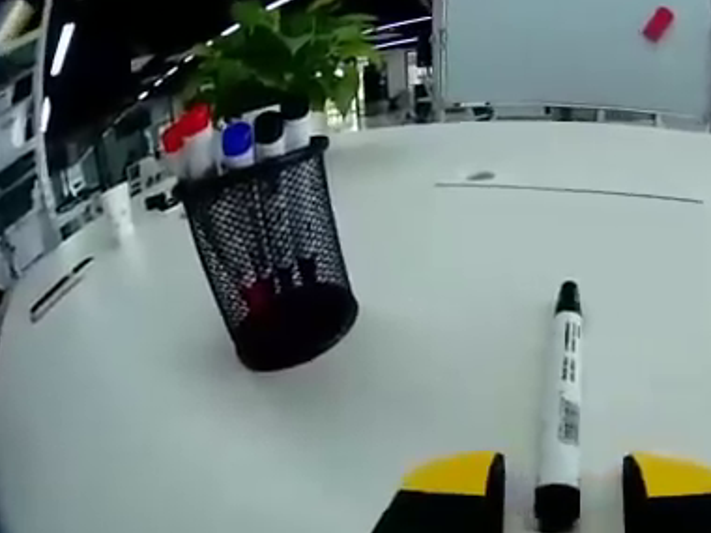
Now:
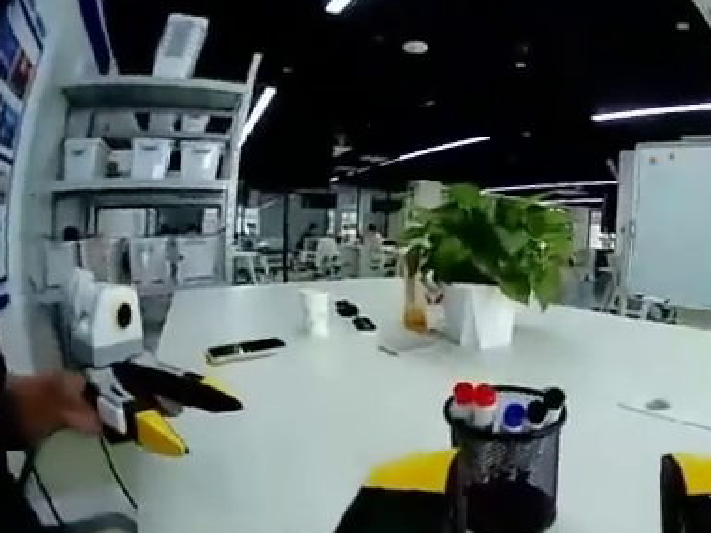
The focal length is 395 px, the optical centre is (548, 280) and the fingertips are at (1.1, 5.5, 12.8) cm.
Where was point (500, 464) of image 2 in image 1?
[261, 249]
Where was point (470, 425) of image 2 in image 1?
[190, 183]
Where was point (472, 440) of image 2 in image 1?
[201, 209]
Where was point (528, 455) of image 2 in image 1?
[291, 220]
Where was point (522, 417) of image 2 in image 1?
[249, 140]
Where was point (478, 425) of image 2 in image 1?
[197, 176]
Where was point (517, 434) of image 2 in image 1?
[249, 171]
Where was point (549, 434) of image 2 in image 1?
[305, 173]
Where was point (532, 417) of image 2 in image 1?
[262, 137]
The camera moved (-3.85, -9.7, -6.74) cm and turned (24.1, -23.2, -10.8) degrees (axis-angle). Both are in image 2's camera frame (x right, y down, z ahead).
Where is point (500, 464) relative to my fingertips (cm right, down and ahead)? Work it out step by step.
Match in image 1: (261, 249)
Lens distortion: too large to triangulate
Estimated depth ≈ 23.9 cm
Right of the camera ≈ -3.1 cm
Down from the camera ≈ 12.2 cm
From the fingertips = (right, down, depth) - fingertips = (-3.1, 12.2, 23.9) - (1.1, 5.5, 12.8) = (-4.2, 6.7, 11.1) cm
Between the fingers? no
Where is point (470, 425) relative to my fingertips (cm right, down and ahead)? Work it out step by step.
Match in image 1: (190, 183)
Lens distortion: too large to triangulate
Estimated depth ≈ 23.9 cm
Right of the camera ≈ -5.0 cm
Down from the camera ≈ 9.4 cm
From the fingertips = (right, down, depth) - fingertips = (-5.0, 9.4, 23.9) - (1.1, 5.5, 12.8) = (-6.1, 3.9, 11.1) cm
Between the fingers? no
